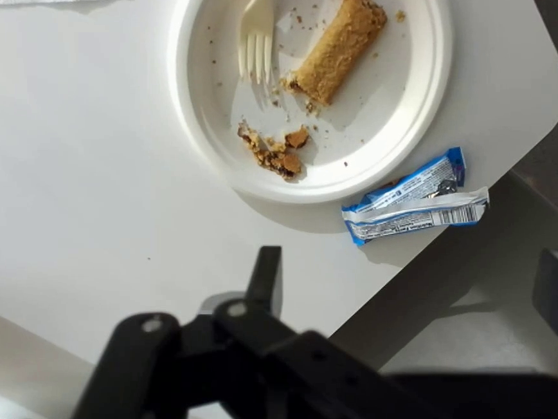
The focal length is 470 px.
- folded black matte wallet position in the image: Not in this picture.
- white plate pixel: 376,122
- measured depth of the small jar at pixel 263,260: No small jar visible.
